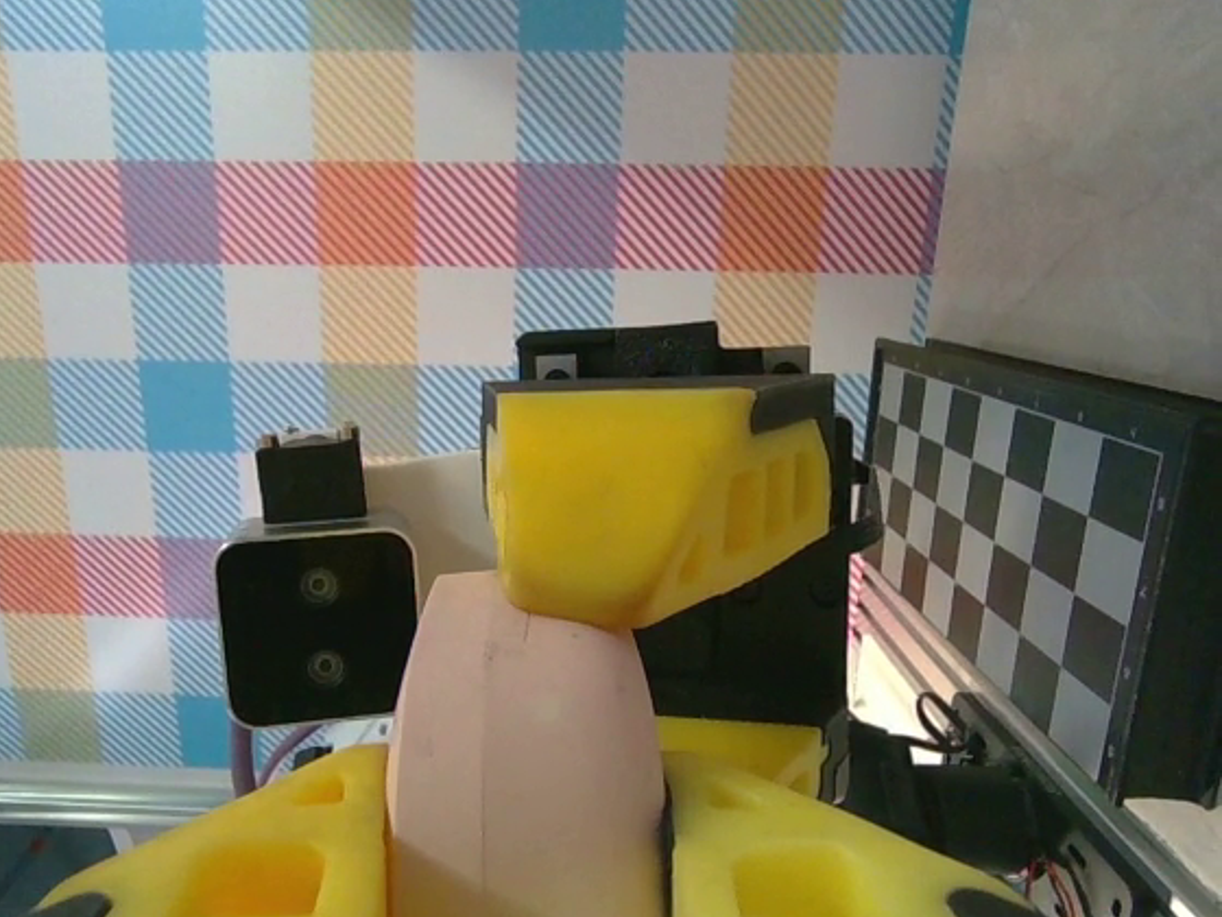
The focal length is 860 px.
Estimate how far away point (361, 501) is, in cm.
18.6
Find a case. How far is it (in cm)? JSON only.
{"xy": [524, 791], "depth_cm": 7.4}
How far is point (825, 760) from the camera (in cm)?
17.7
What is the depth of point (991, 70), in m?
0.590
